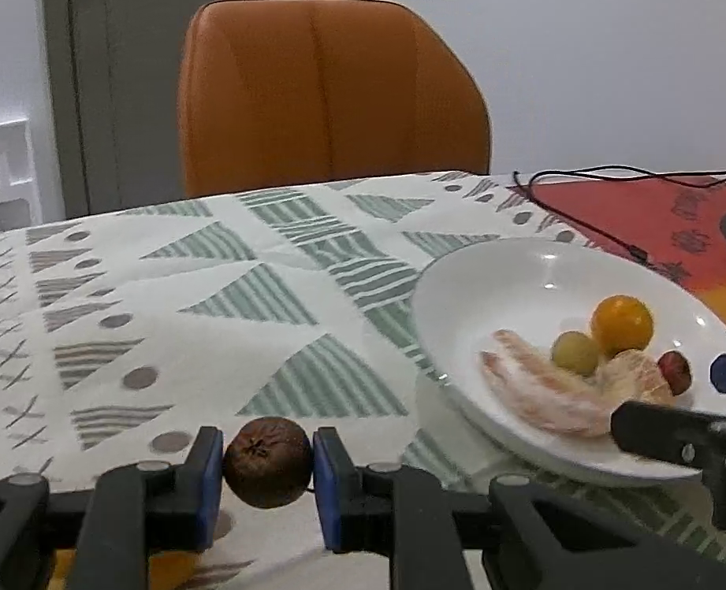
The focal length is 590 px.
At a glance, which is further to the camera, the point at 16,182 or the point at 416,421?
the point at 16,182

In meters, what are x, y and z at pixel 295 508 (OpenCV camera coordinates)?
(-0.026, 0.088, 0.230)

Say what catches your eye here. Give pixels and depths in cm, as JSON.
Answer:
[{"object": "brown fruit", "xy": [266, 460], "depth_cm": 13.1}]

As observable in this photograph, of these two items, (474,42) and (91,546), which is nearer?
(91,546)

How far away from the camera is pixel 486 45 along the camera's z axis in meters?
1.22

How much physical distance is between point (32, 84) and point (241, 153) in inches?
42.28

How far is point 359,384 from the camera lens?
11.63 inches

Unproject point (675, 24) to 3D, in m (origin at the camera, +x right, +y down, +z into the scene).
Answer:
(0.531, -0.435, 0.791)

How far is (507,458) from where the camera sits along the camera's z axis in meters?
0.26

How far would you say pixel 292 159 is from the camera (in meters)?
0.76

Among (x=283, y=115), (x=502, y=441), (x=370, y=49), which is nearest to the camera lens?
(x=502, y=441)

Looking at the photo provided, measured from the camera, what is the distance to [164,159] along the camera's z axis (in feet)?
5.33

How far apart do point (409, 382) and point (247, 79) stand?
1.707 feet

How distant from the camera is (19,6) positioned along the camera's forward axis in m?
1.21

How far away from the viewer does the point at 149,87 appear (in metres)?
1.50

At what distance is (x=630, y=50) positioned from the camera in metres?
0.89

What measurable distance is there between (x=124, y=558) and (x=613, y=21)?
1101mm

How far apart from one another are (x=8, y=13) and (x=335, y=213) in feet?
4.39
